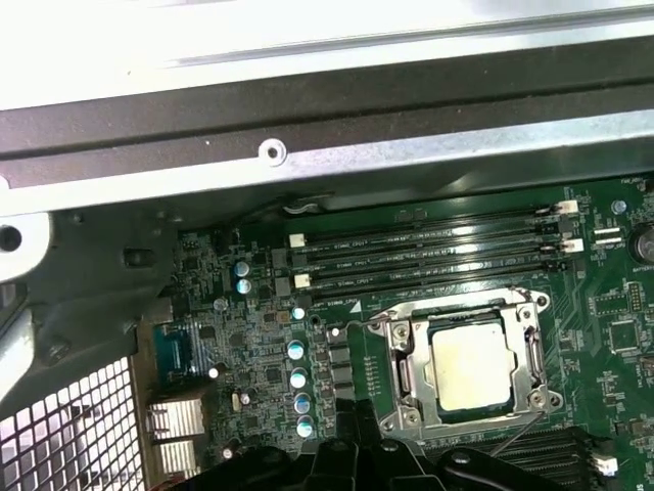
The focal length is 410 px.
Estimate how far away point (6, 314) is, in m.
0.084
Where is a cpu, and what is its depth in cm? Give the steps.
Pixel: (473, 369)
Endpoints: (465, 325), (478, 407)
Size in pixels = sqrt((478 - 465)^2 + (407 - 325)^2) = 83 px
Real size ≈ 4.4 cm
Distance from the camera = focal length * real size / size in pixels = 410 * 4.4 / 83 = 21.7 cm
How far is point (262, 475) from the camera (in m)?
0.096
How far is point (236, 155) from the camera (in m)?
0.073
